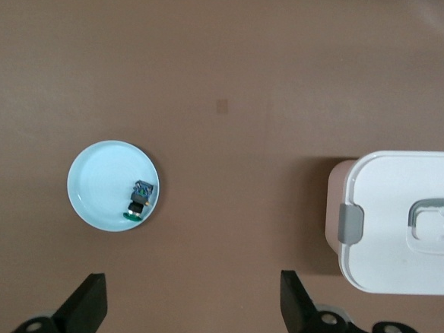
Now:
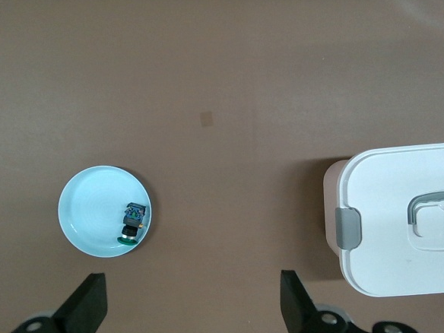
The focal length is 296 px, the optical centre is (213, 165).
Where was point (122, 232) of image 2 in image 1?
[129, 208]
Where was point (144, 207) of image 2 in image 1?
[152, 186]
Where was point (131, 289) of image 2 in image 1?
[131, 264]
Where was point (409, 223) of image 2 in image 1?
[409, 225]
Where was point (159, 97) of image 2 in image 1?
[178, 80]
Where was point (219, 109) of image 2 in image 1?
[235, 98]
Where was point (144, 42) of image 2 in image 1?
[169, 23]
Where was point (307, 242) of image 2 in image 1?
[306, 236]
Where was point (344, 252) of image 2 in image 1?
[344, 246]
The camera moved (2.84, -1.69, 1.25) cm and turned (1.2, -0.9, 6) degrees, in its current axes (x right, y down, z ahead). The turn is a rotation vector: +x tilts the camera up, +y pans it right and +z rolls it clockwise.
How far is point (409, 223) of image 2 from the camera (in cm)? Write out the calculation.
In image 1: (409, 225)
Lens distortion: small
Without the rotation = (409, 225) rotated by (-1.2, 0.9, -6) degrees = (422, 211)
Disparity in x = 422 - 409 = 13 px
Pixels from centre = 422 - 213 = 209 px
Depth = (focal length × move right - pixels from centre × move ahead) / disparity = (296 × 2.84 - 209 × 1.25) / 13 = (840.64 - 261.25) / 13 = 579.39 / 13 = 44.6 cm
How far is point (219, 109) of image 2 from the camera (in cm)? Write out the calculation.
In image 1: (235, 98)
Lens distortion: small
Without the rotation = (235, 98) rotated by (-1.2, 0.9, -6) degrees = (233, 102)
Disparity in x = 233 - 219 = 14 px
Pixels from centre = 233 - 213 = 20 px
Depth = (focal length × move right - pixels from centre × move ahead) / disparity = (296 × 2.84 - 20 × 1.25) / 14 = (840.64 - 25) / 14 = 815.64 / 14 = 58.3 cm
